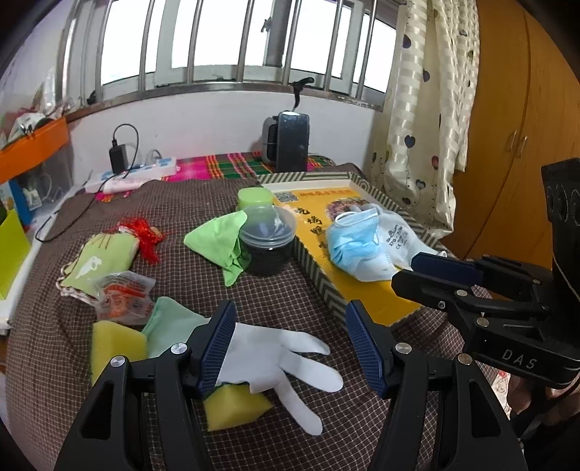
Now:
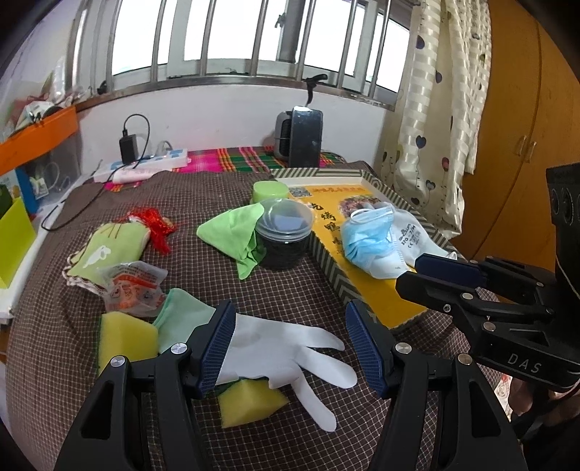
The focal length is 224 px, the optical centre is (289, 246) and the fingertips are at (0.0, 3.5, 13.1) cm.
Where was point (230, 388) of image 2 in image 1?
[214, 393]
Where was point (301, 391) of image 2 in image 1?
[284, 395]
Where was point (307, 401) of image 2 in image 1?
[292, 405]
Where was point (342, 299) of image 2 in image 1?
[327, 303]
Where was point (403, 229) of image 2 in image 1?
[390, 230]
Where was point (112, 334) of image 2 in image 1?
[102, 343]
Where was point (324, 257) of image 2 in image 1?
[309, 261]
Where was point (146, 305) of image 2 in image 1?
[135, 314]
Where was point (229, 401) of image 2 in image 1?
[213, 406]
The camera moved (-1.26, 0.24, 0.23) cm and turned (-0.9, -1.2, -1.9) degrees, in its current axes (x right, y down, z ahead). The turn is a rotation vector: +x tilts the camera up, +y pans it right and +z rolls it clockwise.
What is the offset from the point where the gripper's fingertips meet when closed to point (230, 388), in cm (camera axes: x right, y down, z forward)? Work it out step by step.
Match in image 1: (214, 393)
Lens distortion: too large to triangulate
Depth by eye ≈ 12.7 cm
Right of the camera ≈ -4.1 cm
Down from the camera ≈ 9.8 cm
From the fingertips = (right, down, depth) - fingertips = (-4.1, 9.8, 12.7) - (0.0, 3.5, 13.1) = (-4.1, 6.3, -0.4) cm
Would closing now pinch that exact spot? no
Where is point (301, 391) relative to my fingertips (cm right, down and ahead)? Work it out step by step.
Match in image 1: (284, 395)
Lens distortion: too large to triangulate
Depth by eye ≈ 14.4 cm
Right of the camera ≈ 0.9 cm
Down from the camera ≈ 11.1 cm
From the fingertips = (right, down, depth) - fingertips = (0.9, 11.1, 14.4) - (0.0, 3.5, 13.1) = (0.9, 7.6, 1.3) cm
Would closing now pinch that exact spot? no
